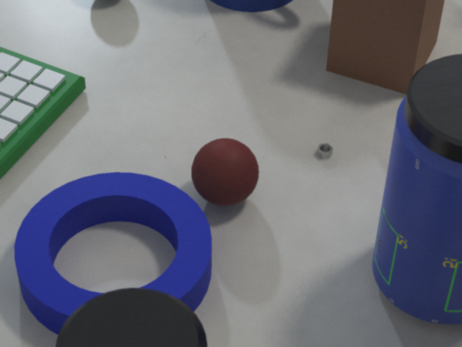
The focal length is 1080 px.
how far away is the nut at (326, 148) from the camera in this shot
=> 72.4 cm
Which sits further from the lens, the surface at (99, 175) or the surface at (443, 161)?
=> The surface at (99, 175)
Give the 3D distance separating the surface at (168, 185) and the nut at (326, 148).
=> 12.0 cm
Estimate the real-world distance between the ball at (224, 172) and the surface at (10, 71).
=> 19.3 cm
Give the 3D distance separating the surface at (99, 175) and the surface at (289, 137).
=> 13.9 cm
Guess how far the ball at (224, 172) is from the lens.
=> 65.8 cm
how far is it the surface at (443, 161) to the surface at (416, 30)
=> 20.9 cm
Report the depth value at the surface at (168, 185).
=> 66.7 cm
